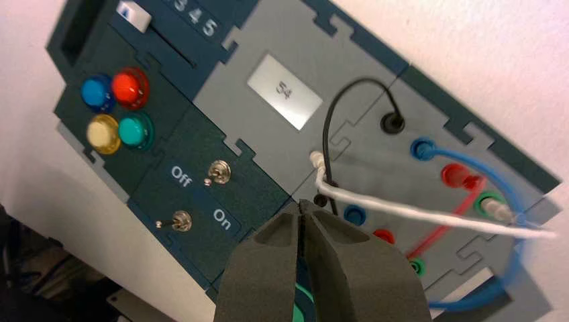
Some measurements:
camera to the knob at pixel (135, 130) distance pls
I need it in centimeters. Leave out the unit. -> 21.8
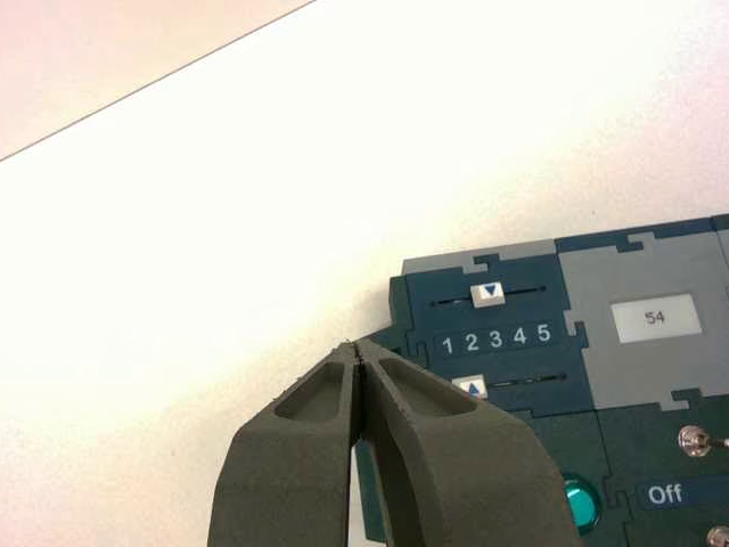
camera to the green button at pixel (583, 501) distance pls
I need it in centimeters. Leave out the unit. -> 28.8
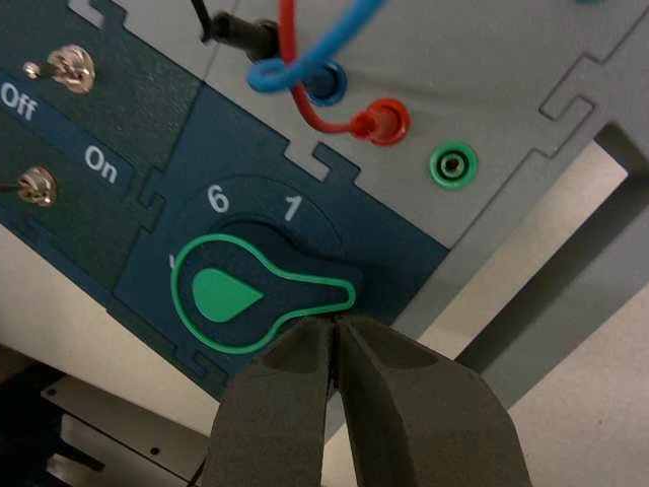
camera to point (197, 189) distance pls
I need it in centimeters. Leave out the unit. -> 15.7
